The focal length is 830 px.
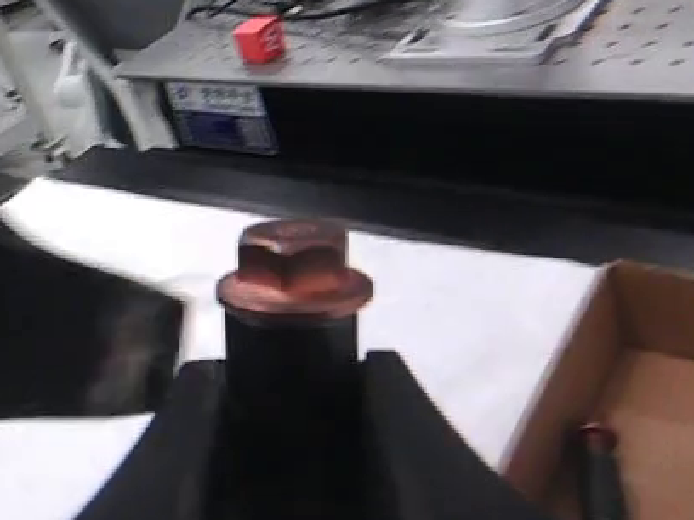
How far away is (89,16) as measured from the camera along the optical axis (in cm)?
132.3

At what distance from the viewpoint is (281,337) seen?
0.104 m

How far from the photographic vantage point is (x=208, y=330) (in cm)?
55.1

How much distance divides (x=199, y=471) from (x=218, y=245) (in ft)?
1.787

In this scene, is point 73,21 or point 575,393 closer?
point 575,393

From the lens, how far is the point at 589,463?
38.5 centimetres

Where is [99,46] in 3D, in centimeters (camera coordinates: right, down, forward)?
(-41.8, -36.0, 136.8)

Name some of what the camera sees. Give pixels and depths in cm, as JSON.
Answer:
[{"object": "black cylindrical sleeve", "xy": [290, 417], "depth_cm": 10.7}, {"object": "copper-coloured hex-head bolt", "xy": [293, 267], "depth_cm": 10.4}, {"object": "open brown cardboard box", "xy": [689, 333], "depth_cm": 42.2}]

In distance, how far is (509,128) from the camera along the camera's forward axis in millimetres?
584

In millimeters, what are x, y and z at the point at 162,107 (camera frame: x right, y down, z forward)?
(-185, -153, 821)

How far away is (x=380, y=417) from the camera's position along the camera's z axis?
10.8 centimetres

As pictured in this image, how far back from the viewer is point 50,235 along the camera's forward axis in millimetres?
715

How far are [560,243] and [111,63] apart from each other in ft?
3.386

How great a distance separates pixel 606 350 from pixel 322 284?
34.5cm

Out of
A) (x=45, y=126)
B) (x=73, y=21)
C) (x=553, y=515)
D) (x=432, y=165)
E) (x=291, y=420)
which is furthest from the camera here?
(x=45, y=126)

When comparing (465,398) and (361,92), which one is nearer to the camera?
(465,398)

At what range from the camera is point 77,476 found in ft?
1.545

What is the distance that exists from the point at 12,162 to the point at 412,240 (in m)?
2.247
